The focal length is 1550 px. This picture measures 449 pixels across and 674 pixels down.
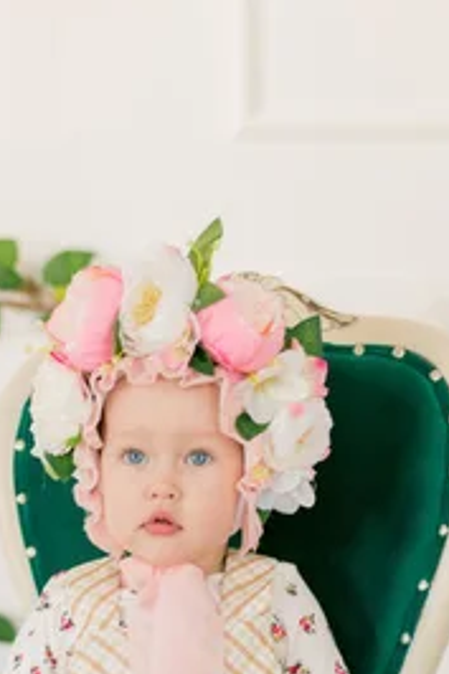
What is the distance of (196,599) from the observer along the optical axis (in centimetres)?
158

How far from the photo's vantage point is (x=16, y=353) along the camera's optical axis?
237cm

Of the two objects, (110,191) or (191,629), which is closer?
(191,629)

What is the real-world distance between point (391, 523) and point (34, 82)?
1.05 metres

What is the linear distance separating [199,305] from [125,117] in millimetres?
866

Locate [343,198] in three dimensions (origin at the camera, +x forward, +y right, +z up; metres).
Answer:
(2.39, 0.18, 0.21)

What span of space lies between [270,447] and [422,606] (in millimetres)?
234

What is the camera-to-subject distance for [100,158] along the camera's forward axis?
2.39 meters

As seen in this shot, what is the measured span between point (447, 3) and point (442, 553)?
1.09m

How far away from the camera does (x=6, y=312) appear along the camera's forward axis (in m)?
2.37

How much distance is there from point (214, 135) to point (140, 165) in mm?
121

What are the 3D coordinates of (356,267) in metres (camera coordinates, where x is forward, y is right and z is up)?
(2.38, 0.20, 0.10)

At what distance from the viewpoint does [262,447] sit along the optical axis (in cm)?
158

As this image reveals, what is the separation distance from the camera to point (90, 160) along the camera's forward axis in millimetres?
2386

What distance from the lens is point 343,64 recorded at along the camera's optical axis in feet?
7.88

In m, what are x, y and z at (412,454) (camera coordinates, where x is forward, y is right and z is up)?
(1.67, 0.20, -0.13)

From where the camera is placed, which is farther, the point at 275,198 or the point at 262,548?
the point at 275,198

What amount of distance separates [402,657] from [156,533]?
290 mm

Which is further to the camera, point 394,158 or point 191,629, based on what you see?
point 394,158

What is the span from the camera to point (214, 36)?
7.87 feet

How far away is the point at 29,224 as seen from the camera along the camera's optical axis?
2.39 metres
